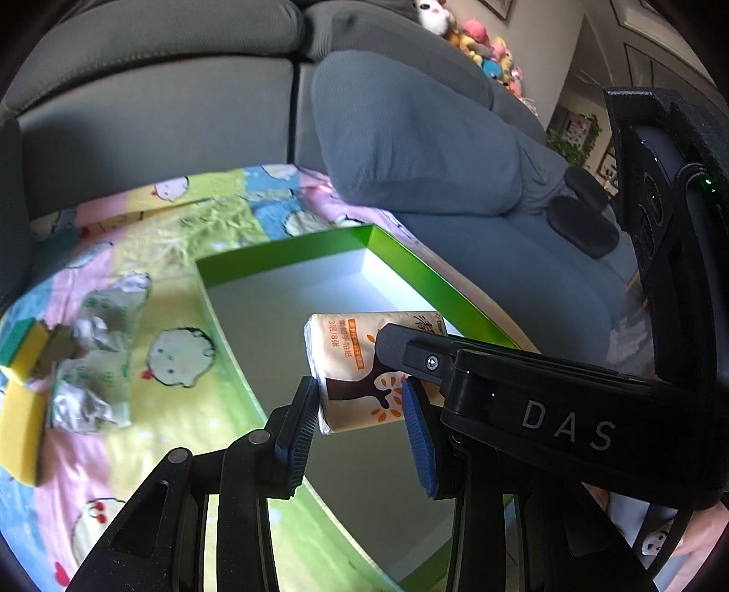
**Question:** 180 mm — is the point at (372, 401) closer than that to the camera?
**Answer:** yes

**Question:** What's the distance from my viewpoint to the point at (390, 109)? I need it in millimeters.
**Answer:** 415 mm

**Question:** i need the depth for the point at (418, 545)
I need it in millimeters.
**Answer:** 147 mm

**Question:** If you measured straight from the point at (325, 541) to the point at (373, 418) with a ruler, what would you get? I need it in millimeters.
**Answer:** 118 mm

